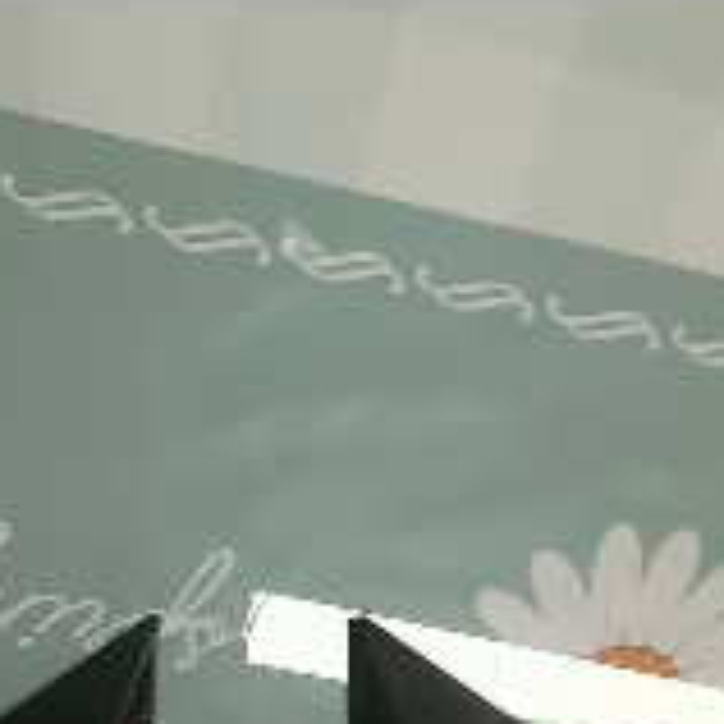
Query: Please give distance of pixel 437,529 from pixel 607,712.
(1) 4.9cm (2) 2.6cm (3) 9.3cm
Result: (3) 9.3cm
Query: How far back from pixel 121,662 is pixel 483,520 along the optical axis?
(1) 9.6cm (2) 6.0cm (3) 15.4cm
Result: (3) 15.4cm
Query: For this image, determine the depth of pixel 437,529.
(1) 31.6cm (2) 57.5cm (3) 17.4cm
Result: (1) 31.6cm
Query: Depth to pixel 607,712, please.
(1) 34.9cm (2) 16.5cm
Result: (1) 34.9cm
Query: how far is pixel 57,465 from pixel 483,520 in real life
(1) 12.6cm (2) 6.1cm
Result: (1) 12.6cm
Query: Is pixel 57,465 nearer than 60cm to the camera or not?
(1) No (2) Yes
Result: (2) Yes
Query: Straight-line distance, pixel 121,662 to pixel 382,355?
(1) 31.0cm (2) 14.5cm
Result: (2) 14.5cm
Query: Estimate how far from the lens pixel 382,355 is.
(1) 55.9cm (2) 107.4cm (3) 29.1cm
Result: (3) 29.1cm
